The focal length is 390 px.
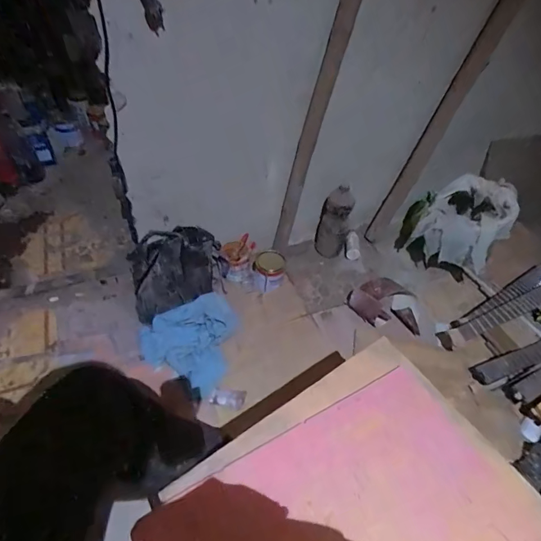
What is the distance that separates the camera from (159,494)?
1.968 feet

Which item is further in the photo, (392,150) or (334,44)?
(392,150)

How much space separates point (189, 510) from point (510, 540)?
47.7cm

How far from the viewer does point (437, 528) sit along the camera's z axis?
23.02 inches

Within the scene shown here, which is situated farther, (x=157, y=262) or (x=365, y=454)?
(x=157, y=262)

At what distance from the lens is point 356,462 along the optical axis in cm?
64.3

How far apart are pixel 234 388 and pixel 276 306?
0.331 metres

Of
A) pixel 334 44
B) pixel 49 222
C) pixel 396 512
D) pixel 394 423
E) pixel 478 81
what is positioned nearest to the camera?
pixel 396 512

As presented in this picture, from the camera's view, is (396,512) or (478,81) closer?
(396,512)

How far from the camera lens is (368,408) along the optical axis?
69.9cm

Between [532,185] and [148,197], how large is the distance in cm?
164.4

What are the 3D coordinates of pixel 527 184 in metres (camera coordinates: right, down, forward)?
(1.143, -0.382, 1.747)

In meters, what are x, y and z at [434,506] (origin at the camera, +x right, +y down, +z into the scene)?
(0.252, 0.364, 0.604)

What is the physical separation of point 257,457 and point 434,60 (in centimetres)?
126.4

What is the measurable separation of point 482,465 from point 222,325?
775 millimetres

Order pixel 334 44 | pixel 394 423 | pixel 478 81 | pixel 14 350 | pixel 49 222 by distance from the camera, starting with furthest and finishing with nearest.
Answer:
pixel 49 222 > pixel 478 81 > pixel 14 350 > pixel 334 44 > pixel 394 423

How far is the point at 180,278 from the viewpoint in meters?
1.194

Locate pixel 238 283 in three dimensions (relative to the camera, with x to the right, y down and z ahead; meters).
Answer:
(-0.116, 0.048, 1.426)

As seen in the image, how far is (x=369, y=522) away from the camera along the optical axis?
590 millimetres

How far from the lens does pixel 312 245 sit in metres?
1.554

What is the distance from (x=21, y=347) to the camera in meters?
1.172

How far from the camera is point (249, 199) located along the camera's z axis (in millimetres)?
1478

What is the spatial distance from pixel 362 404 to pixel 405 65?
1051 mm
